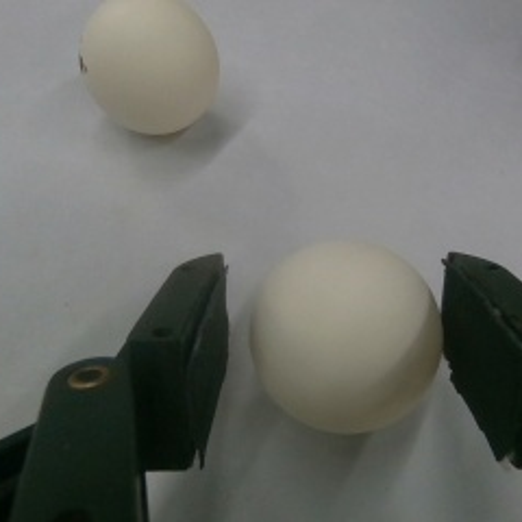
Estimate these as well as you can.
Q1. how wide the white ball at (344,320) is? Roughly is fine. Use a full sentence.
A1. The real-world width of the white ball at (344,320) is close to 0.03 meters.

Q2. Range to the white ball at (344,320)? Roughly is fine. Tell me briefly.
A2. The depth at the white ball at (344,320) is 0.08 meters.

